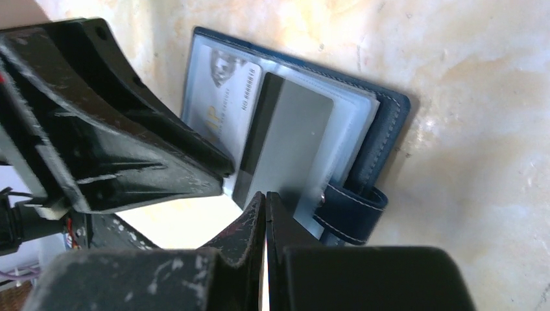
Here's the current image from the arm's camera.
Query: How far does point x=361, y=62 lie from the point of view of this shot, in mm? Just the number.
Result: 131
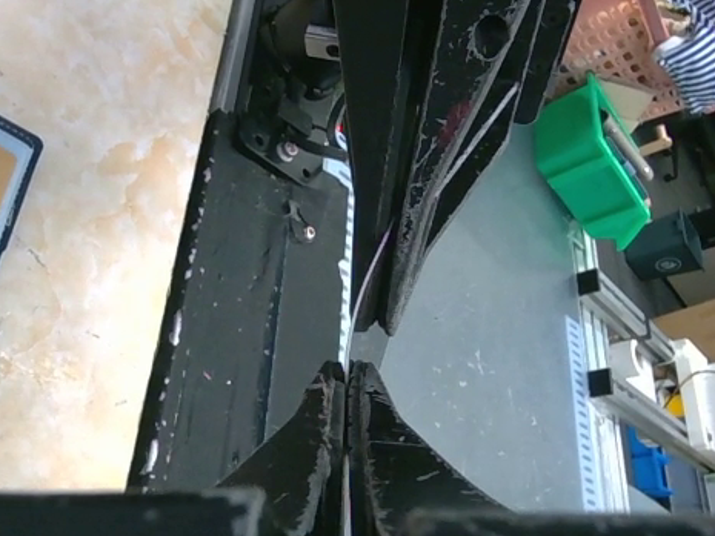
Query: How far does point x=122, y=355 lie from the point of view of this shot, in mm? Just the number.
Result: 301
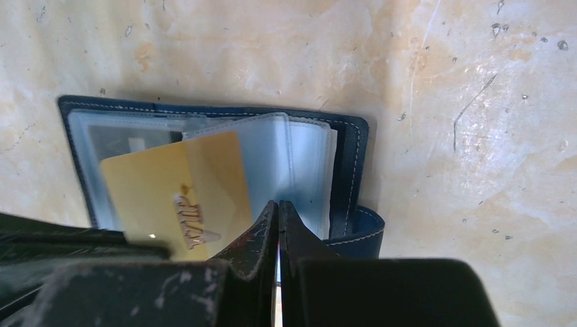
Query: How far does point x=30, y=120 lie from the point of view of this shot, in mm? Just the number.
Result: 202
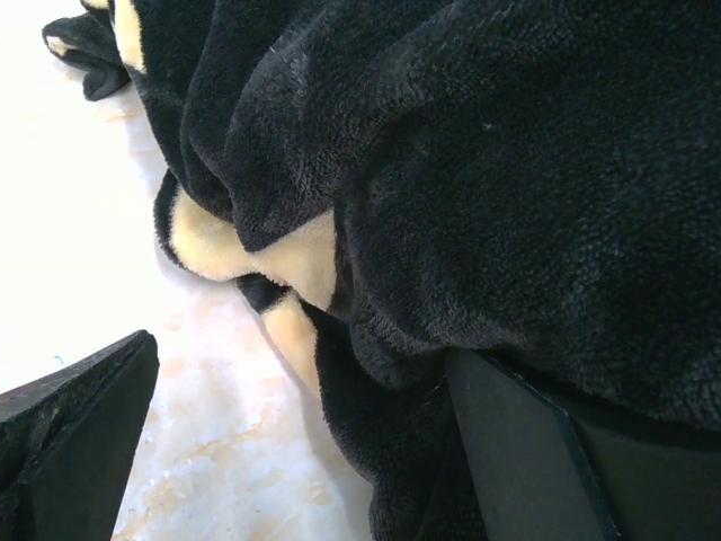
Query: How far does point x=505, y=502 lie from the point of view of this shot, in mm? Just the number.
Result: 107
